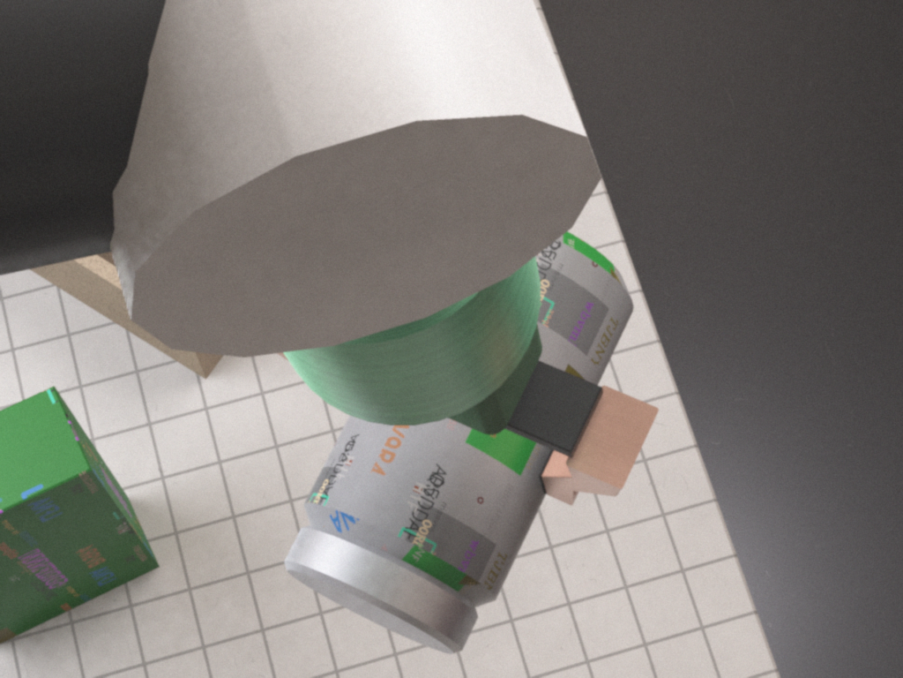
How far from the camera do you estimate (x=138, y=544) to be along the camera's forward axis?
810 millimetres

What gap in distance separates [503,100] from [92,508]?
1.707ft

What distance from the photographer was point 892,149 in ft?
5.831

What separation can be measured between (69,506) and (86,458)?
0.113 ft

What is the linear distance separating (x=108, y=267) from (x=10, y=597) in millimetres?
166

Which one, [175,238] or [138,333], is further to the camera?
[138,333]

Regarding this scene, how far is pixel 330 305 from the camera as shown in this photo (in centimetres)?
29.5

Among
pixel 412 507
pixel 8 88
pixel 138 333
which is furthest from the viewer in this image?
pixel 138 333

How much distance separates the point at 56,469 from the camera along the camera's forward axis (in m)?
0.691

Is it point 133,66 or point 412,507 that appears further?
point 412,507

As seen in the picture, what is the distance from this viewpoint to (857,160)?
5.816 ft

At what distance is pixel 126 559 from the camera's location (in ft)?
2.694

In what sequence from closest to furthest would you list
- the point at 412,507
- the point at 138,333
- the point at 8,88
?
the point at 8,88
the point at 412,507
the point at 138,333

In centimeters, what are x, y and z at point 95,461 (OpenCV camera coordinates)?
(-15.6, 5.4, 74.3)

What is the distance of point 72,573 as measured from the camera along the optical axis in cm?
80.1

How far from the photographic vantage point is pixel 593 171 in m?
0.279

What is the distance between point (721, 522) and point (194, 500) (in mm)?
271

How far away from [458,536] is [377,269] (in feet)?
0.697

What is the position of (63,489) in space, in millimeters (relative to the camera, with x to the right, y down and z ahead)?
(-159, 62, 696)

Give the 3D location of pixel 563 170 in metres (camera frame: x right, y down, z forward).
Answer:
(0.018, -0.027, 0.274)

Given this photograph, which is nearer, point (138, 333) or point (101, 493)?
point (101, 493)

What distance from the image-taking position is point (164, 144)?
251 millimetres

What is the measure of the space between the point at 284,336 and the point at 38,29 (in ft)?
0.250
